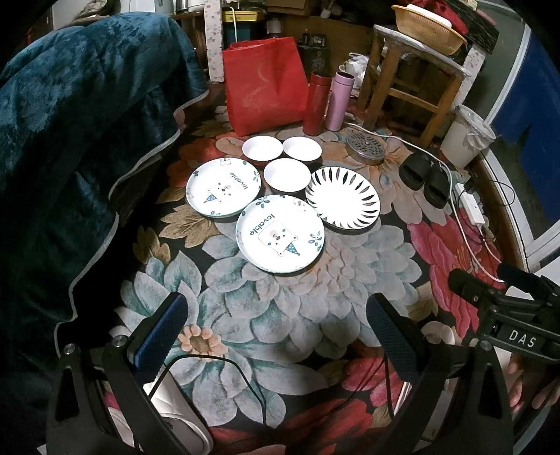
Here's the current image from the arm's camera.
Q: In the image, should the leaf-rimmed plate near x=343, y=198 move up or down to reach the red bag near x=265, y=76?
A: up
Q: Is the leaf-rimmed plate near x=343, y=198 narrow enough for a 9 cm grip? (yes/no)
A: no
